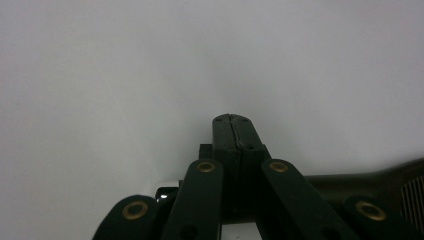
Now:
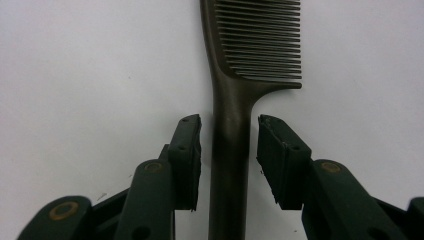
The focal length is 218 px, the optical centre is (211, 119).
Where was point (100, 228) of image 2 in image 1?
on the gripper
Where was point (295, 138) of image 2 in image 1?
on the gripper
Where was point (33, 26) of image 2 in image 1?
[182, 72]
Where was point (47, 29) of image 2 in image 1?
[193, 76]
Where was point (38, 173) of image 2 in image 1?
hidden
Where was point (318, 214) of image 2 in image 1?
on the gripper
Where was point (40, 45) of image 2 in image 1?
[183, 87]
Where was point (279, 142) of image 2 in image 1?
on the gripper
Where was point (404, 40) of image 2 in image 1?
out of view
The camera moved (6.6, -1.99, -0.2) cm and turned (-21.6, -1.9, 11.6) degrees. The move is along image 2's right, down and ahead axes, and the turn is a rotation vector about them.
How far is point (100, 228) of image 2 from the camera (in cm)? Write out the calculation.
Same point in image 1: it moves with the camera, so can't triangulate
Depth by eye ≈ 5.8 cm
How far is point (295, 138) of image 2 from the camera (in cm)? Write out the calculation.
Same point in image 1: it moves with the camera, so can't triangulate
Depth by eye ≈ 7.6 cm
